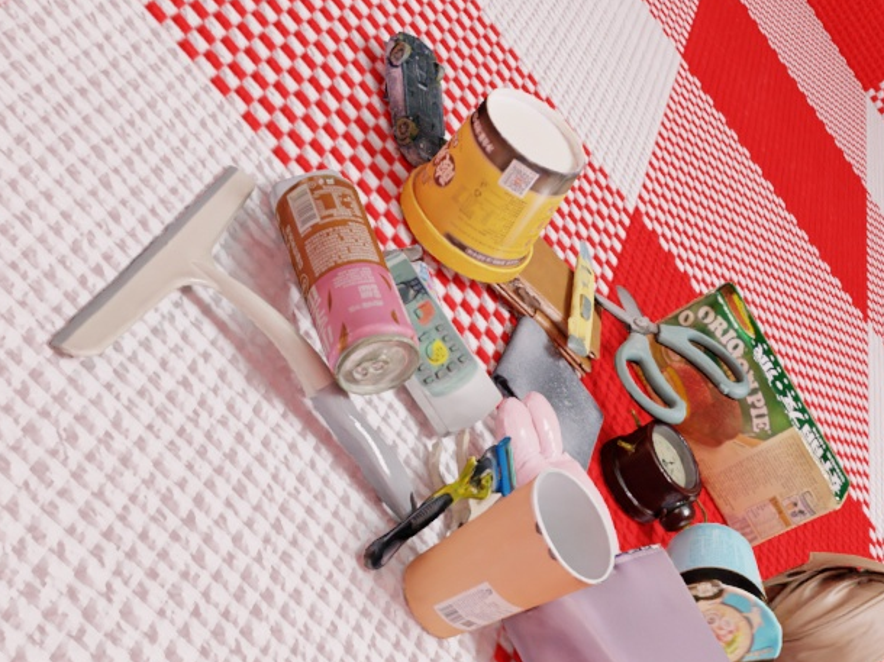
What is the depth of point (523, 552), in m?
0.81
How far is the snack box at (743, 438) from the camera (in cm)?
129.2
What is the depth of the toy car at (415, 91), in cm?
112.1
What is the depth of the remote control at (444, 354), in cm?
95.6
